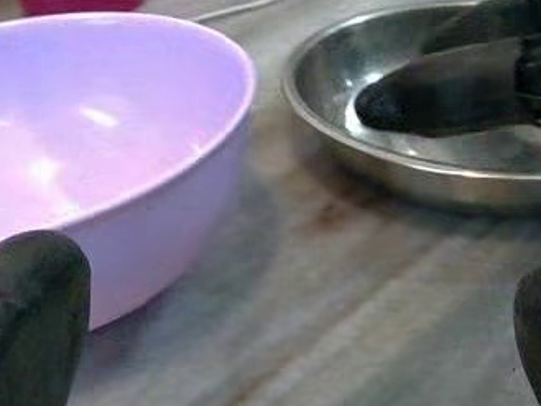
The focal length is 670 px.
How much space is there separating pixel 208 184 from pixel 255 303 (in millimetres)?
53

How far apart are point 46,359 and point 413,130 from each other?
0.193 m

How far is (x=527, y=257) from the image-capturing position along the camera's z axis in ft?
0.687

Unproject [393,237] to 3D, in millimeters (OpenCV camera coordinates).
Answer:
(41, 12, 223)

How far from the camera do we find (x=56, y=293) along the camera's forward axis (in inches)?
3.32

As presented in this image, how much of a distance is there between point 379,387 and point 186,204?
6.9cm

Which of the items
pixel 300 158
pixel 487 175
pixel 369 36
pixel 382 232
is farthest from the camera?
pixel 369 36

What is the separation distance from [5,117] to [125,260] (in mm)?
118

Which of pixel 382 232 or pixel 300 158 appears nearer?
pixel 382 232

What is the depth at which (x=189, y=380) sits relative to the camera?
0.177 m

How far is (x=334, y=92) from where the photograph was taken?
0.947 ft

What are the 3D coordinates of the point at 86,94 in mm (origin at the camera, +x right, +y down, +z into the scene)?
(-68, -40, 246)

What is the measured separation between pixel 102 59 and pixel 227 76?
5.9cm

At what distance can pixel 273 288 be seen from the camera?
0.676 feet

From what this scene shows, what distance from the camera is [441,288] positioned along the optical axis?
20.1cm

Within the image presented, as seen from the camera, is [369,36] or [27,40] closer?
[27,40]

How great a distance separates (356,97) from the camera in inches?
11.51

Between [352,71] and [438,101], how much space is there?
7.0 cm

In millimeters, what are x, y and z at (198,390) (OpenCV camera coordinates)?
(-19, 50, 174)

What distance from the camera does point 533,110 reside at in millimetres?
222

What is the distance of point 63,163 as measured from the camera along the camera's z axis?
0.793ft

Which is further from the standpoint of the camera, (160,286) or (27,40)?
(27,40)

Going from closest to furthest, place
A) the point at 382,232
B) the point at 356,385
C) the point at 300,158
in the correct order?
1. the point at 356,385
2. the point at 382,232
3. the point at 300,158
